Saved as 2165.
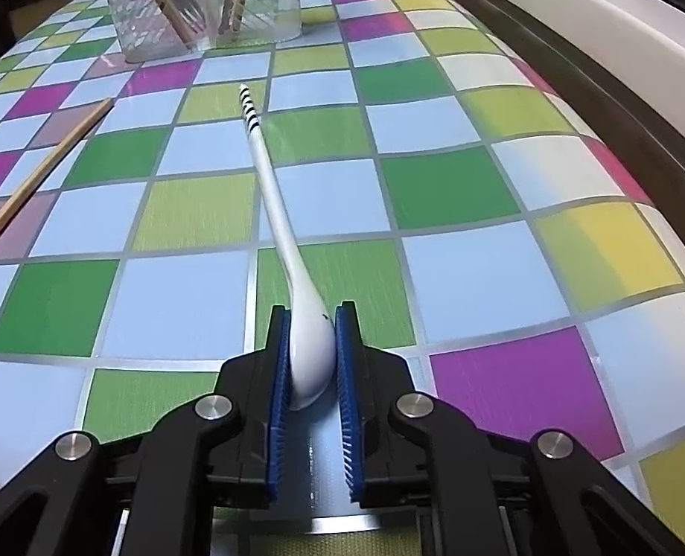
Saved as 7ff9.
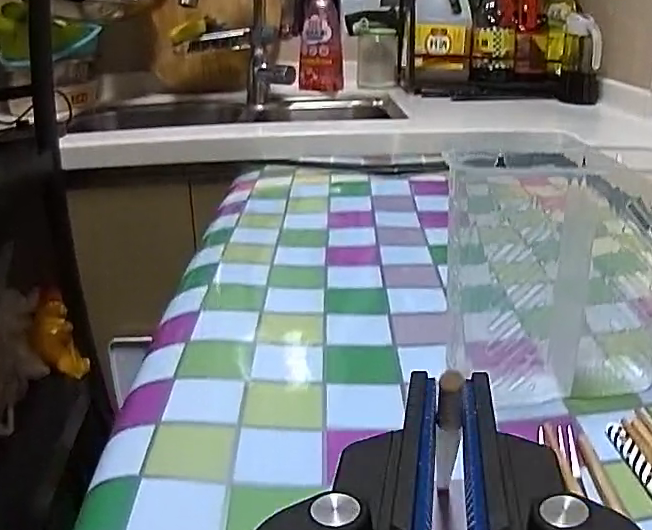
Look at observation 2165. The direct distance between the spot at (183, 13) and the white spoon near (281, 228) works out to 224 millimetres.
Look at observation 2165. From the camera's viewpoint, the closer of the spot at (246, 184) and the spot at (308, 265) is the spot at (308, 265).
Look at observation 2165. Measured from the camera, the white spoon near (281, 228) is 162 millimetres away.
